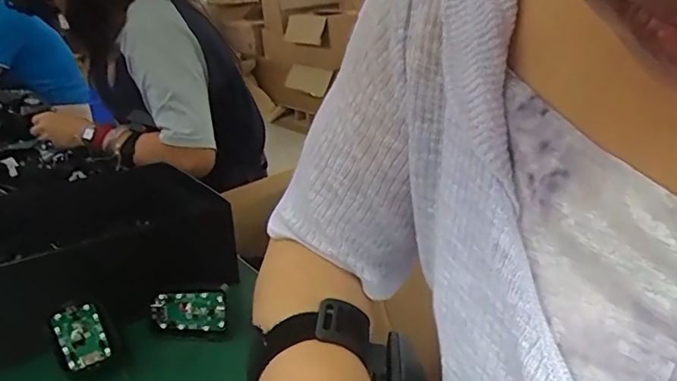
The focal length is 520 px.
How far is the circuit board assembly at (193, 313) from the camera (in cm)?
44.2
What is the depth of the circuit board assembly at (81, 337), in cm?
40.9
